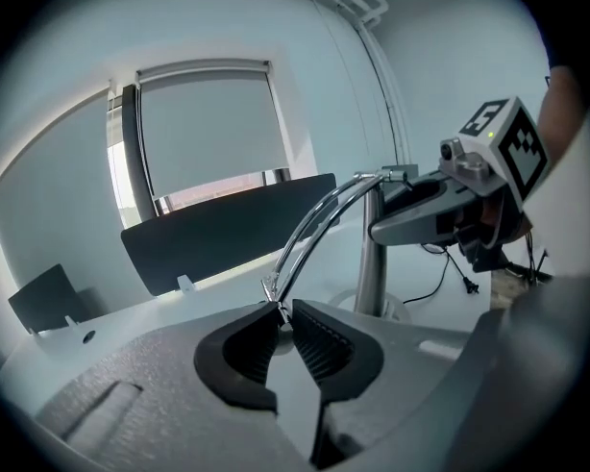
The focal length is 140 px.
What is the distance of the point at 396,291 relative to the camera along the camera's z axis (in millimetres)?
271

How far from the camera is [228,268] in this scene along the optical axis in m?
0.46

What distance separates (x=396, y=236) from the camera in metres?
0.12

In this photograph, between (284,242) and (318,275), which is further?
(284,242)

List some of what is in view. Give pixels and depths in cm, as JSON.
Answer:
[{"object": "dark divider panel", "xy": [223, 237], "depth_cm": 42.8}]

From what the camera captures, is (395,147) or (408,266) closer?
(408,266)

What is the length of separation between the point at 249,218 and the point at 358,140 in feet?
2.74

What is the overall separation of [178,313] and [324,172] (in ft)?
2.56

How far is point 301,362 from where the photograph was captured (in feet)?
0.59

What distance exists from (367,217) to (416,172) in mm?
1513

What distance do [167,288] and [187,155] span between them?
1.827 feet

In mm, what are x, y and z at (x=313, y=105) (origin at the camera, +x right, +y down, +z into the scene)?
(99, -646, 566)

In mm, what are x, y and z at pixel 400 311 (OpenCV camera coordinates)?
(179, 130, 203)

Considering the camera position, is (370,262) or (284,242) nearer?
(370,262)

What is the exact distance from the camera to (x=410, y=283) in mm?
279

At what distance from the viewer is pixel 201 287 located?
0.41m

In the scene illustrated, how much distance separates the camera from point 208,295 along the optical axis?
1.222 ft

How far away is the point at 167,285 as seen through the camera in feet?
1.18
